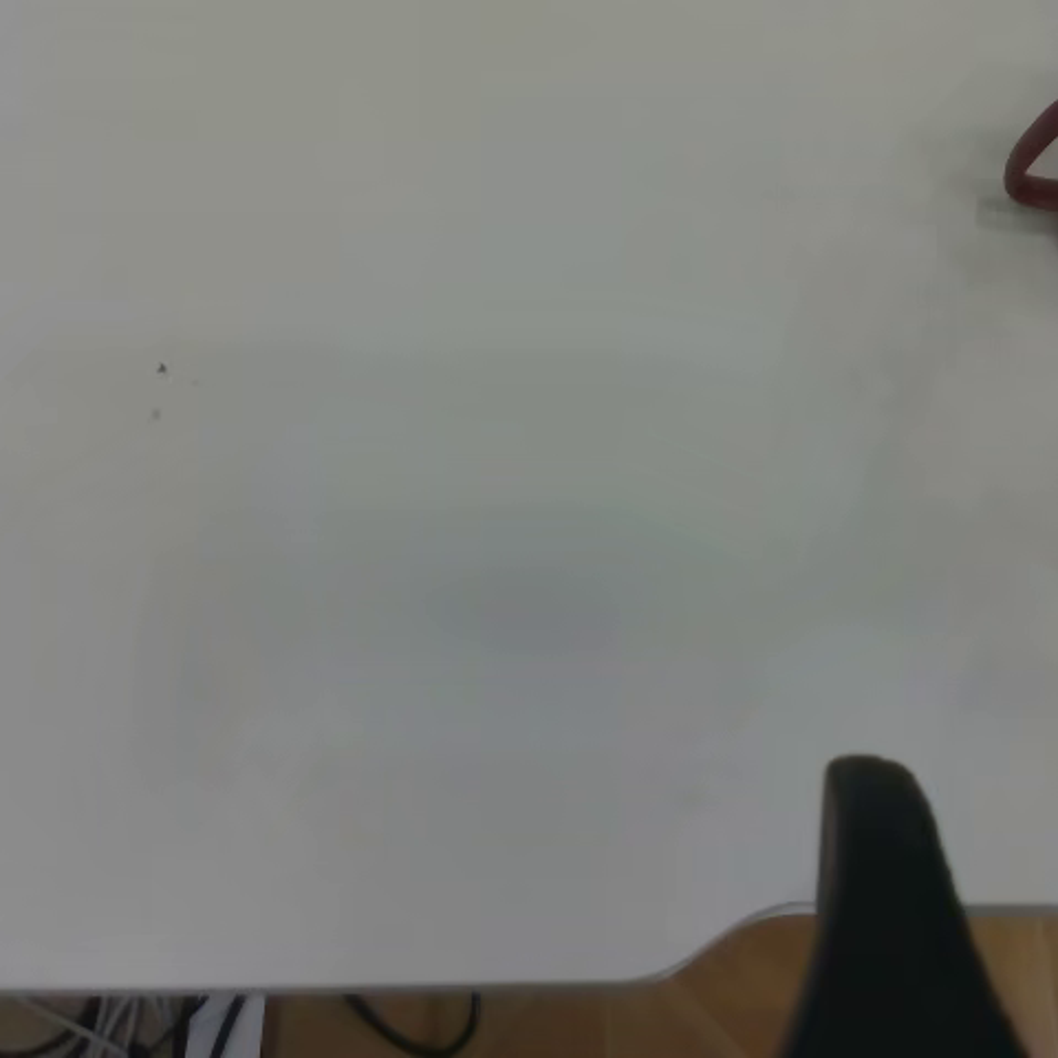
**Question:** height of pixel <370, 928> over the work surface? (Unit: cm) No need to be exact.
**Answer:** 0 centimeters.

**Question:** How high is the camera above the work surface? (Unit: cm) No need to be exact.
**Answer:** 46 centimeters.

